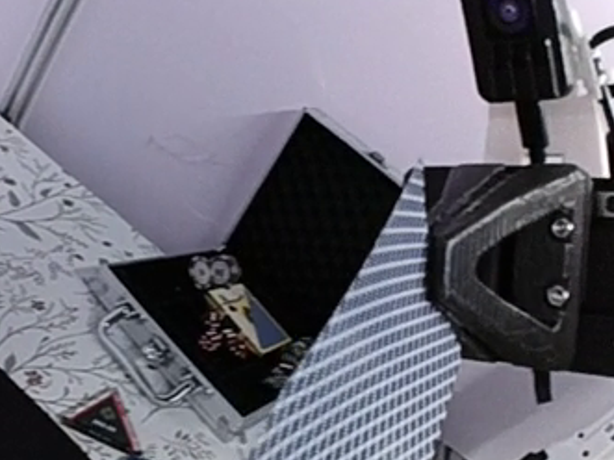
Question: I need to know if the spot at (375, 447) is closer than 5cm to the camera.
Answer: Nope

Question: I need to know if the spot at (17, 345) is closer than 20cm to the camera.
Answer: Nope

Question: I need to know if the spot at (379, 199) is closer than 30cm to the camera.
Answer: Nope

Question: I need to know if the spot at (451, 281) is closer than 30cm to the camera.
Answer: Yep

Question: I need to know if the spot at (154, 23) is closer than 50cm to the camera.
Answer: Nope

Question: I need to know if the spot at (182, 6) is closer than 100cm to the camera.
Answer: Yep

